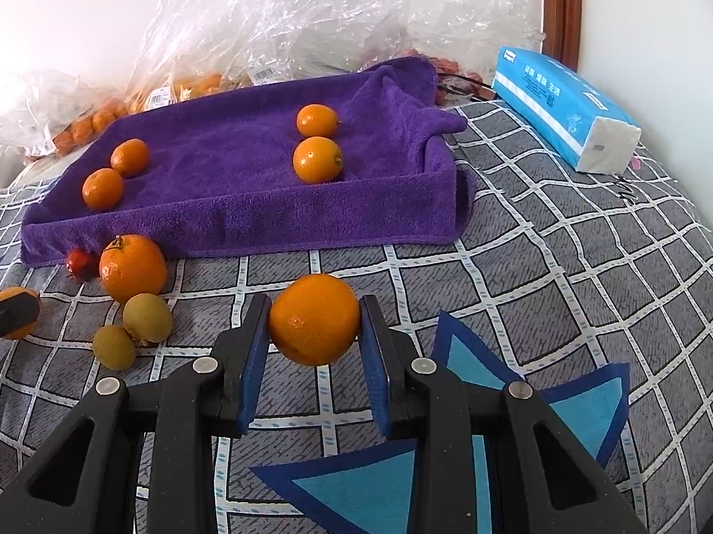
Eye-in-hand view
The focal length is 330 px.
Q1. Assuming the round orange at [314, 322] and the blue tissue pack were identical in real size, which would cover fewer pixels, the blue tissue pack or the round orange at [314, 322]?
A1. The blue tissue pack.

Q2. Scanning this image right to left, as in Arabic, would you reach the blue tissue pack before or after the centre?
A2. Before.

Q3. If the blue tissue pack stays put and the round orange at [314, 322] is nudged so they touch, which way is the round orange at [314, 322] nudged, left or right, as the camera sees it?
A3. Right.

Q4. If the photo is trimmed a little at a time from the bottom, which of the round orange at [314, 322] or the blue tissue pack gets cut off first?
A4. The round orange.

